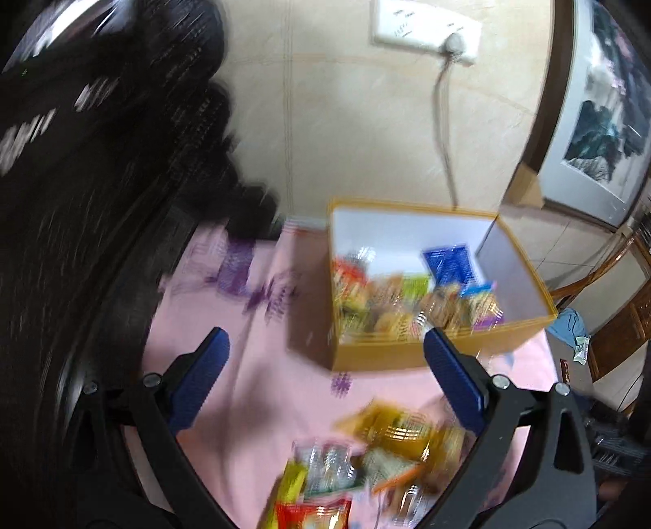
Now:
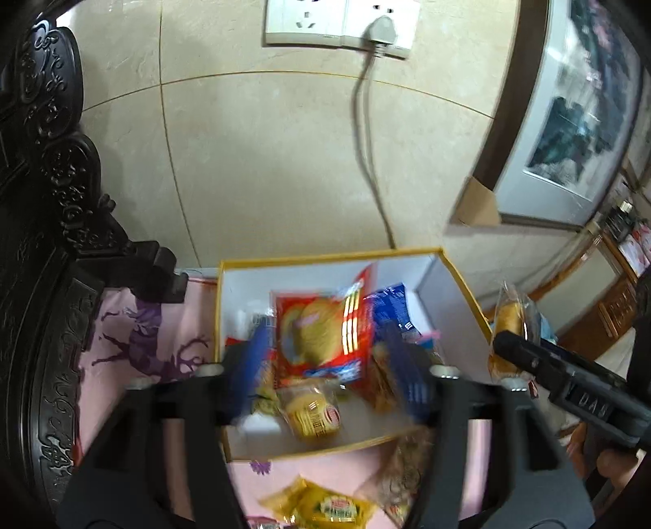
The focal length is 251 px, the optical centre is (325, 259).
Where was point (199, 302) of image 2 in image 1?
[292, 247]
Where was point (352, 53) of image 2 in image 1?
[434, 59]
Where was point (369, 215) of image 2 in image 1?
[441, 188]
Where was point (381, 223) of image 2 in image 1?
[450, 197]
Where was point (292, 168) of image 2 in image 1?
[385, 141]
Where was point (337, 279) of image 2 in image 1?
[417, 231]
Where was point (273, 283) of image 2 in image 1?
[370, 224]
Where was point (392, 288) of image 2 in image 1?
[458, 246]
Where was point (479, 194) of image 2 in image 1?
[525, 178]
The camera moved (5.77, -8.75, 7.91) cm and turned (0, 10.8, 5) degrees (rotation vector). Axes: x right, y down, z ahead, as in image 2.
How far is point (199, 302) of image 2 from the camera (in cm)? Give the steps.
Match in image 1: (292, 247)
Lens distortion: too large to triangulate
Estimated depth ≈ 38.0 cm
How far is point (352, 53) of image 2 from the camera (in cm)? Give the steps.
Match in image 1: (434, 59)
Lens distortion: too large to triangulate
Estimated depth ≈ 21.8 cm
